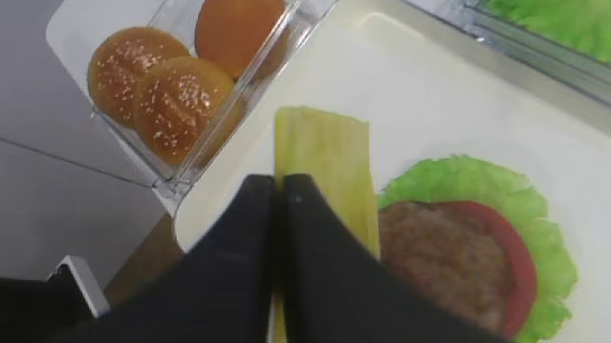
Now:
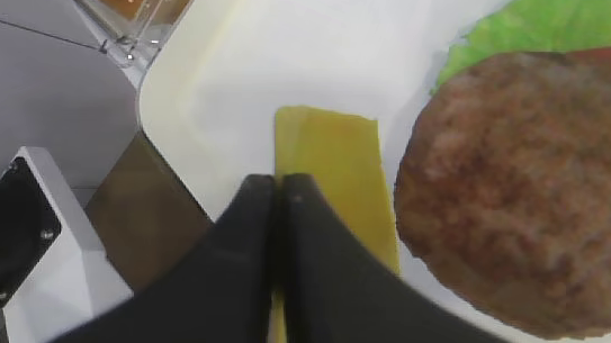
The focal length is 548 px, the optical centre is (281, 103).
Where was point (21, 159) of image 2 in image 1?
[65, 265]
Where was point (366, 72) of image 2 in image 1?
hidden
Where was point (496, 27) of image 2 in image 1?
[400, 185]
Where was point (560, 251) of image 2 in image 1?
hidden
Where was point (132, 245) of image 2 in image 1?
out of view
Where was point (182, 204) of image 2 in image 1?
hidden
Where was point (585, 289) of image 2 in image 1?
hidden
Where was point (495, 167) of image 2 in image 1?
[396, 267]
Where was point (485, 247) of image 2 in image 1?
hidden
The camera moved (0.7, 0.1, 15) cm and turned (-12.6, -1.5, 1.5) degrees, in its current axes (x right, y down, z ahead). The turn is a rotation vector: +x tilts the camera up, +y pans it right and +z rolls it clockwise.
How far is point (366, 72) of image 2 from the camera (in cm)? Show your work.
Same point in image 1: hidden, so can't triangulate
Depth by eye ≈ 25.5 cm
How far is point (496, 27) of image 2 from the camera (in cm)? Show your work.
Same point in image 1: (400, 185)
Lens distortion: small
Corrected for the turn = (400, 185) rotated by (12.6, 1.5, -1.5) degrees = (415, 61)
Disparity in x = 415 − 496 = -81 px
Pixels from centre = 415 − 281 = 134 px
Depth = (focal length × move right − pixels from centre × move ahead) ÷ disparity = (548 × 0.7 − 134 × 15) ÷ (-81) = (383.6 − 2010) ÷ (-81) = -1626.4 ÷ (-81) = 20.1 cm
